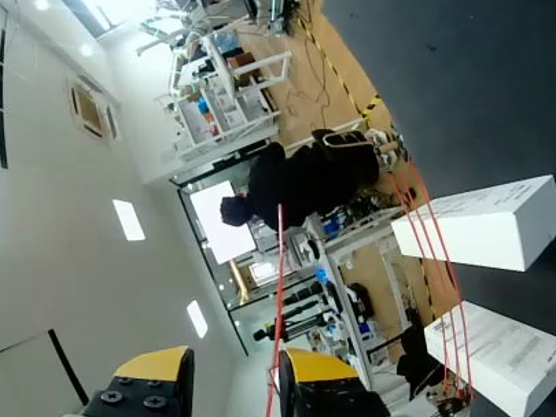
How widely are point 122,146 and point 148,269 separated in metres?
2.166

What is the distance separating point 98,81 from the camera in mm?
3704

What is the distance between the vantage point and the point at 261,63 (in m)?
2.738

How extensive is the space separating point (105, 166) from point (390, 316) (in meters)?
4.142

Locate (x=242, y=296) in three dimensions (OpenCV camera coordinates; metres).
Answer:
(-0.742, 1.901, 5.985)

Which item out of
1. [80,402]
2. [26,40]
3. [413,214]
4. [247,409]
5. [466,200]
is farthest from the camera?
[247,409]

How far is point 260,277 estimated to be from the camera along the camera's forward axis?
235.05 inches

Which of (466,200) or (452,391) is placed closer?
(466,200)

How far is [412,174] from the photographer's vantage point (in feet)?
5.900

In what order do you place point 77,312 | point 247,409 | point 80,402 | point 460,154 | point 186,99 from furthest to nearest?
point 186,99
point 247,409
point 77,312
point 80,402
point 460,154

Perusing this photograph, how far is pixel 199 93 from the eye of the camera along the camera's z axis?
4454mm

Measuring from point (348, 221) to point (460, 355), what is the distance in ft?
10.109

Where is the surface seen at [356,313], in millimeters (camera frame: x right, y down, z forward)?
(1181, 1503, 3937)

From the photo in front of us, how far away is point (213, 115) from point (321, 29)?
2.790 m

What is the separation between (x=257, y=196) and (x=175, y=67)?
161.5 centimetres

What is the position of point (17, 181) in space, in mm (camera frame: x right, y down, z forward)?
(-1966, -249, 1536)

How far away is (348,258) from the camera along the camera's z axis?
158.57 inches

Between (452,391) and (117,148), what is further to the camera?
(117,148)

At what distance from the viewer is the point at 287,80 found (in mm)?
3330

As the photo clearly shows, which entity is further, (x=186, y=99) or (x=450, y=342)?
(x=186, y=99)

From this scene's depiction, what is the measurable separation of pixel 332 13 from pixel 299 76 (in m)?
2.603

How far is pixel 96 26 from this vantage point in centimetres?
408.0

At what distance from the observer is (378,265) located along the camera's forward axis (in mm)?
3130
